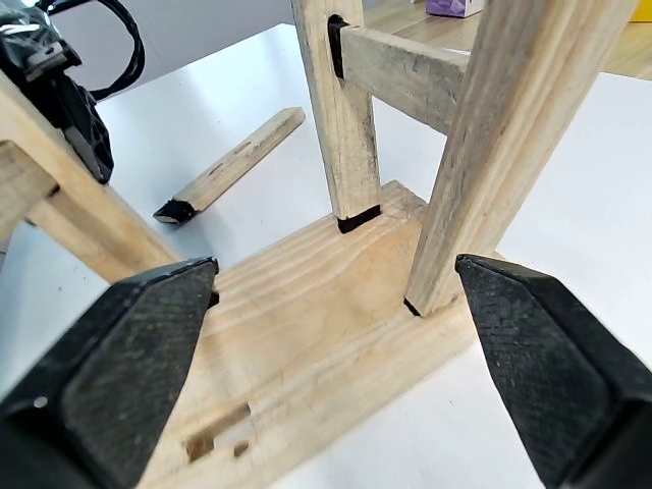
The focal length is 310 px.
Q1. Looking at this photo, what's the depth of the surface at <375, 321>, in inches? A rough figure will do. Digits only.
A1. 8

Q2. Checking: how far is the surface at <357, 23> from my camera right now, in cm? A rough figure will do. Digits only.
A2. 17

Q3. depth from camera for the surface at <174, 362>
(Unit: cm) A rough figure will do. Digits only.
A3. 7

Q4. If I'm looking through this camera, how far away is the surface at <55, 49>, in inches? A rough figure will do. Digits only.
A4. 6

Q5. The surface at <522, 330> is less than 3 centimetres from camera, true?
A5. No.

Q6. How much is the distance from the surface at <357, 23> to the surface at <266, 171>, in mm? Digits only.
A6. 242

